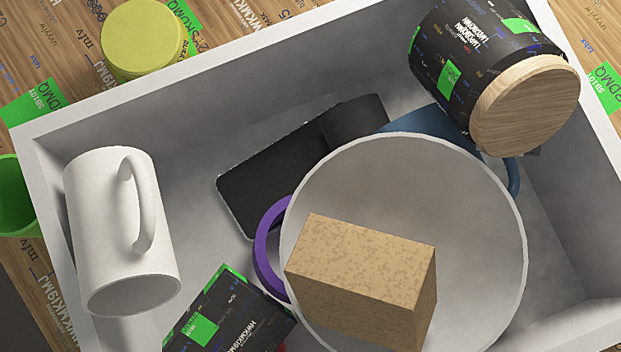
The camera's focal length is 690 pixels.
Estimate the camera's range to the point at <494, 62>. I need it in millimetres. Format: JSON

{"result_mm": 443}

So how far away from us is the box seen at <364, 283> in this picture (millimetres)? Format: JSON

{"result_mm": 418}

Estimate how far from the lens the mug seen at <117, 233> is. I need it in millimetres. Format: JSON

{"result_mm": 455}

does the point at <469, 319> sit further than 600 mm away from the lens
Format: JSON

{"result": false}

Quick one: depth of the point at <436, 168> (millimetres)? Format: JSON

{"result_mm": 500}

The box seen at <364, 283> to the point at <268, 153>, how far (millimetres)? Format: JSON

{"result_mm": 260}

